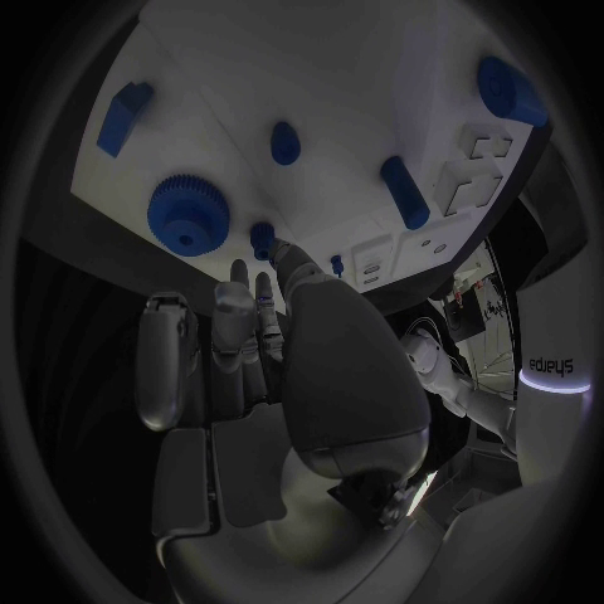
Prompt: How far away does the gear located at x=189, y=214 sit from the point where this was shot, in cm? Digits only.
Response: 9.1

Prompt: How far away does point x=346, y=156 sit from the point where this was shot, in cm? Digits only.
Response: 8.5

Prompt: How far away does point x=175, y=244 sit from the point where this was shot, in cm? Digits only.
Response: 10.4

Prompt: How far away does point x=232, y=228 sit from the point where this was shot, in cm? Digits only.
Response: 13.8

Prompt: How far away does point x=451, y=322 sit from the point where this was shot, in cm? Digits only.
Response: 118.4

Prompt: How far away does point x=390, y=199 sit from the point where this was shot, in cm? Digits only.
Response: 11.5

